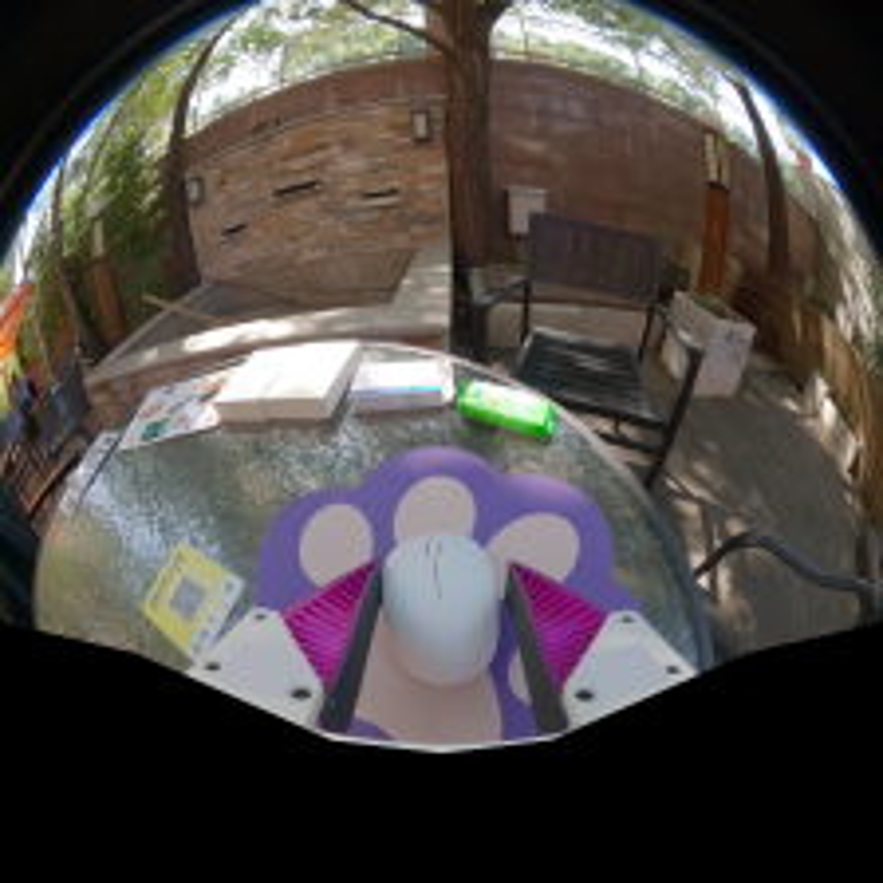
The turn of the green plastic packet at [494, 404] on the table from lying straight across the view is 23°.
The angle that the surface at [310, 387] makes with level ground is 3°.
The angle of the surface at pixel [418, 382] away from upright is 87°.
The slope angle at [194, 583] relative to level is 0°.
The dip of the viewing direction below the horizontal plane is 43°.
